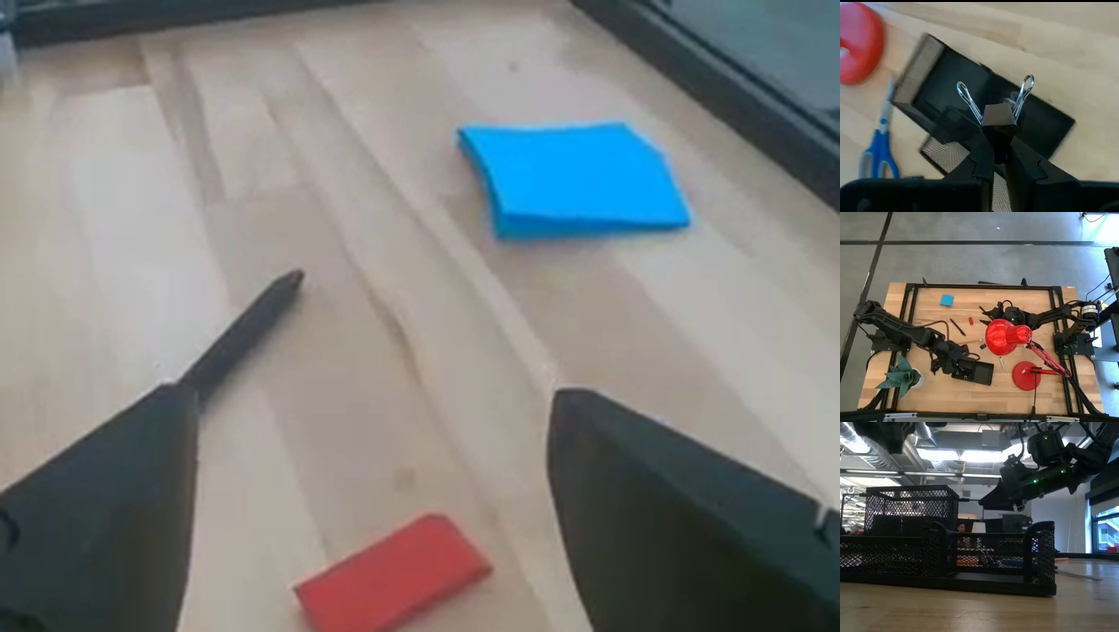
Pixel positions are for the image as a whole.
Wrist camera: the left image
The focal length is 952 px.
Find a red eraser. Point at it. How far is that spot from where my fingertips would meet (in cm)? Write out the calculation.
Where the fingertips would meet: pixel (391, 446), depth ≈ 10.9 cm
Red eraser: pixel (387, 578), depth ≈ 24.0 cm
Ahead = object depth − fingertip depth = 24.0 − 10.9 = 13.1 cm
Right of the fingertips ≈ 1.2 cm
Down from the fingertips ≈ 5.6 cm
Straight-line distance = √(ahead² + right² + down²) = √(13.1² + 1.2² + 5.6²) = 14.3 cm
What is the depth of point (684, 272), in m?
0.342
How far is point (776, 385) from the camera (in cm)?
29.7
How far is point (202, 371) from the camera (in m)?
0.297
